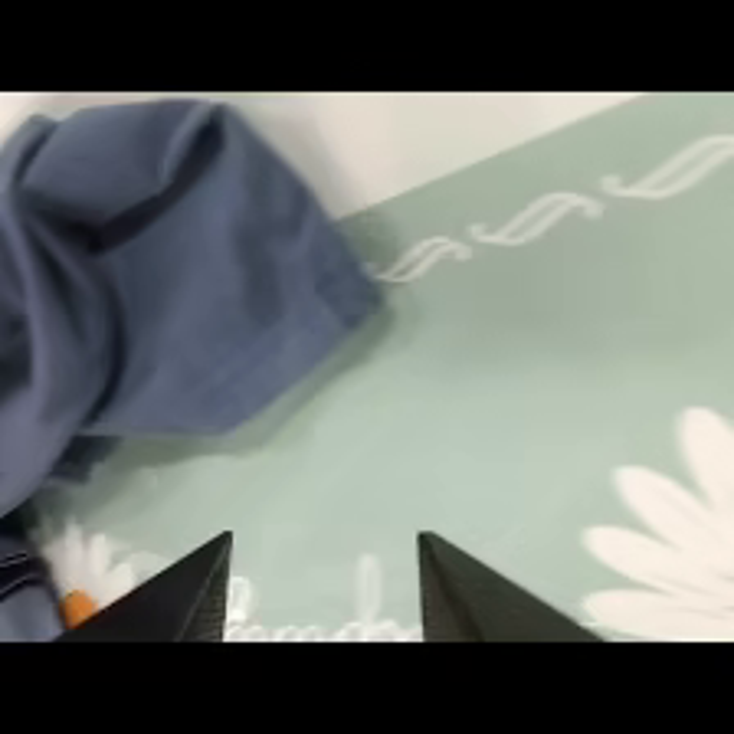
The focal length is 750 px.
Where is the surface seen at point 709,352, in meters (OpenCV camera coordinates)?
(0.098, -0.014, 0.189)

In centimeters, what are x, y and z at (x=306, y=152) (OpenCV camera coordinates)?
(-0.4, -8.1, 23.7)

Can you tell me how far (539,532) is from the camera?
232mm

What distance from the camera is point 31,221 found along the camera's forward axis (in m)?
0.283

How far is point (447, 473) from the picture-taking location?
24.3cm

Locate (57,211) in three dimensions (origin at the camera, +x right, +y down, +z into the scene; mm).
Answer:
(-99, -74, 284)

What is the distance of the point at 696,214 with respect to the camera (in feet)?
0.597

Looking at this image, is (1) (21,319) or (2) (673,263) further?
(1) (21,319)

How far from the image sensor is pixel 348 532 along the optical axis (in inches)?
10.82

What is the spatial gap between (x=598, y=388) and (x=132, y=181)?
0.567 feet

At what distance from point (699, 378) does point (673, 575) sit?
59 millimetres

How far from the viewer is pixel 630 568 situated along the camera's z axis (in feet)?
0.719

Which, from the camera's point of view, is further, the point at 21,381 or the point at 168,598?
the point at 21,381

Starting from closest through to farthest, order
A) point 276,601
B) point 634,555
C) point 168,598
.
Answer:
point 168,598 → point 634,555 → point 276,601

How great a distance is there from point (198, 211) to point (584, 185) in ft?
0.425

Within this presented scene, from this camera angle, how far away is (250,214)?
0.815 feet

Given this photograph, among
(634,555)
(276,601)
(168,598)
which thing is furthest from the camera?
(276,601)

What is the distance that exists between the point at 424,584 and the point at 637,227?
0.344 ft

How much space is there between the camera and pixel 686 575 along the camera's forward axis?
0.691 ft

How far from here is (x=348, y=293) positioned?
239 mm

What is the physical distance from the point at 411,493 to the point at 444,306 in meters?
0.066

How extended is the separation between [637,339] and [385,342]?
7.6 cm
